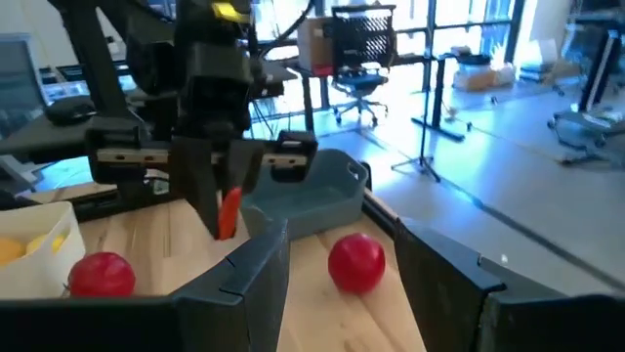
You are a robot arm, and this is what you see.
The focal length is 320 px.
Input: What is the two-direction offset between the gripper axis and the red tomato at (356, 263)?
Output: 3.3 centimetres to the right, then 16.4 centimetres down
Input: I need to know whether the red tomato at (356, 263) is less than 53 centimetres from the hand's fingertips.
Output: Yes
